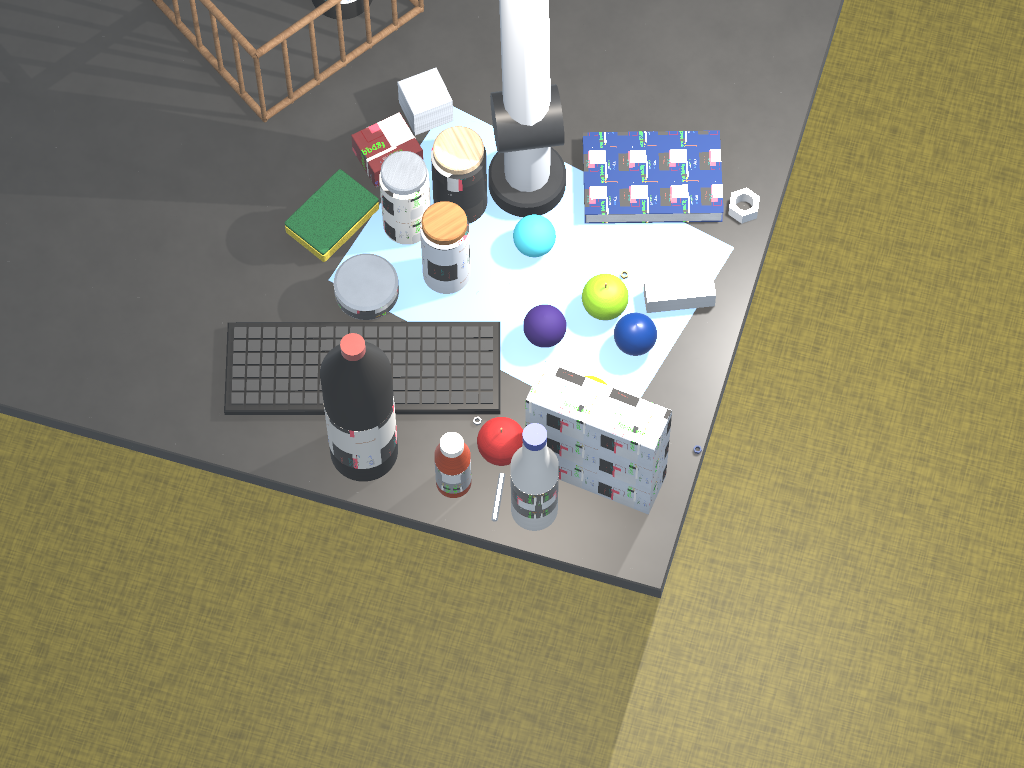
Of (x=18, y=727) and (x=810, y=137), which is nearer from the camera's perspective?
(x=18, y=727)

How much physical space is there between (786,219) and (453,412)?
1.041 m

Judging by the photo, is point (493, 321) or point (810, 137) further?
point (810, 137)

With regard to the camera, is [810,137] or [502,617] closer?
[502,617]

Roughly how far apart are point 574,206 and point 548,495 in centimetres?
47.8

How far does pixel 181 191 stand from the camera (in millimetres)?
4372

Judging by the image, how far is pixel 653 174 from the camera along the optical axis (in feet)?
14.276

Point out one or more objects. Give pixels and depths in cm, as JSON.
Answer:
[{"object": "block", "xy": [679, 293], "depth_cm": 426.7}, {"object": "cube", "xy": [425, 101], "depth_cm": 436.5}]

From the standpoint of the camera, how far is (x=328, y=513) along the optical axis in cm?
486.9

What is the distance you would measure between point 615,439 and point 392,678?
0.887 metres

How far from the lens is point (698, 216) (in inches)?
170.77

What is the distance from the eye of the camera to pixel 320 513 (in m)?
4.869

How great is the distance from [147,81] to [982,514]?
1.410 metres

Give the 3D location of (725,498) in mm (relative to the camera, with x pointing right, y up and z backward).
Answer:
(320, -172, -4878)

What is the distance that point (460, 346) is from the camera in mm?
4251

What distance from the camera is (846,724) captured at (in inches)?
185.94

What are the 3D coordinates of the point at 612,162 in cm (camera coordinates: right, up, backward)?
(13.5, 29.7, -435.9)

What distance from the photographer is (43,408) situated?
4.234 metres
